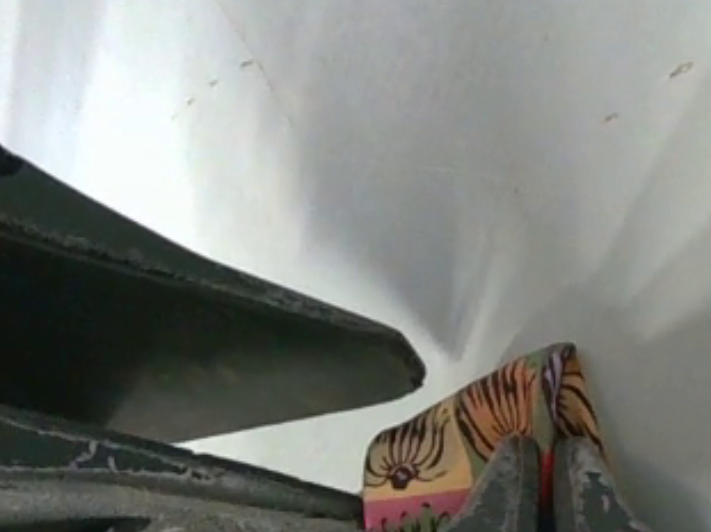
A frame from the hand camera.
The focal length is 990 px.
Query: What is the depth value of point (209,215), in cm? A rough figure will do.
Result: 27 centimeters.
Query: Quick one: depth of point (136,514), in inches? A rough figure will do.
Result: 6 inches.
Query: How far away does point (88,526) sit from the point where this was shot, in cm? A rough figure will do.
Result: 16 centimeters.
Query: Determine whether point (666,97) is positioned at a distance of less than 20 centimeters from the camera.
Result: Yes.
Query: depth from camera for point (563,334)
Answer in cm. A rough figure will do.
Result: 15 centimeters.
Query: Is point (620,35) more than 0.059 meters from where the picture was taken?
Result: Yes.
